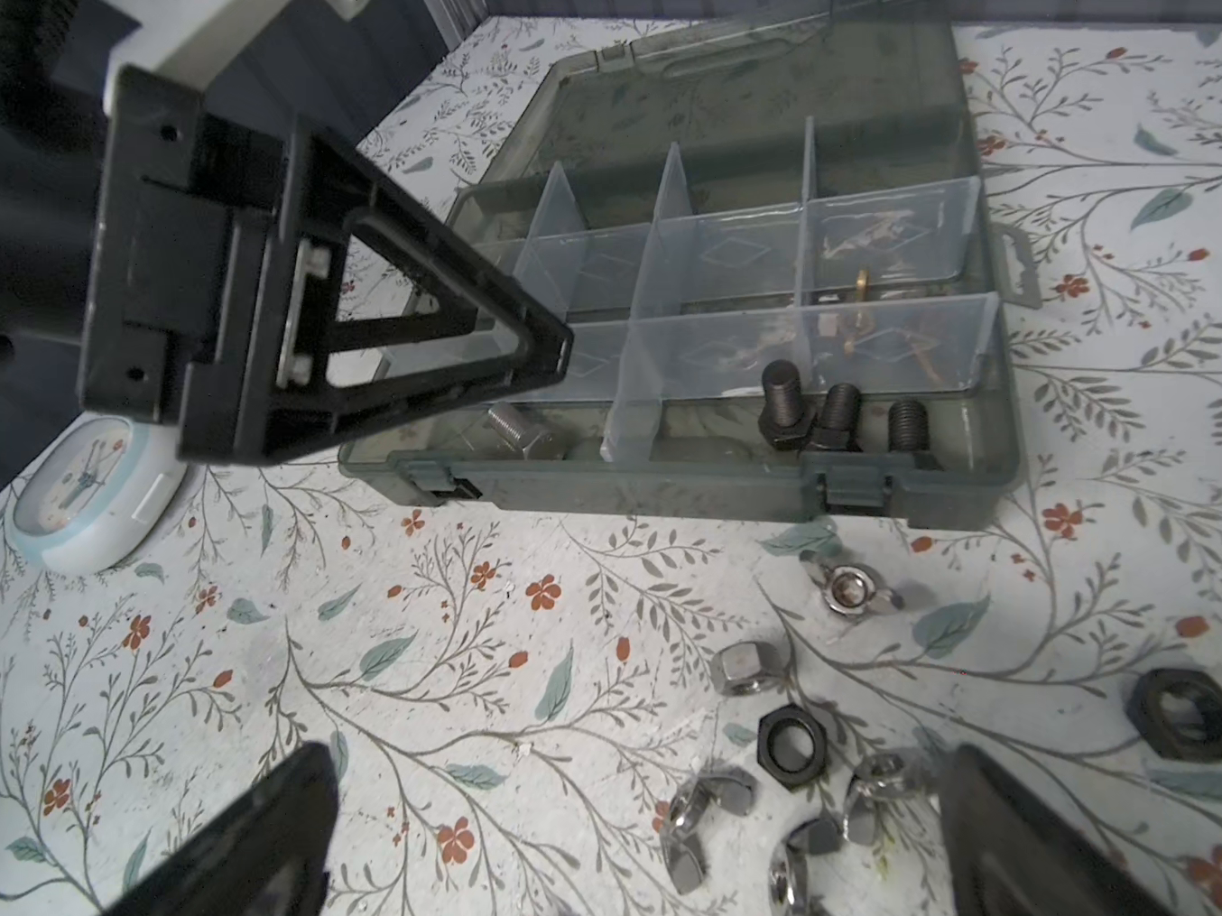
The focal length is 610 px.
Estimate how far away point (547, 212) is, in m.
0.344
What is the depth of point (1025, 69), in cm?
36.5
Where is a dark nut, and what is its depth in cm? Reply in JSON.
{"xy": [1186, 710], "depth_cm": 19.3}
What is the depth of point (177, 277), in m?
0.117
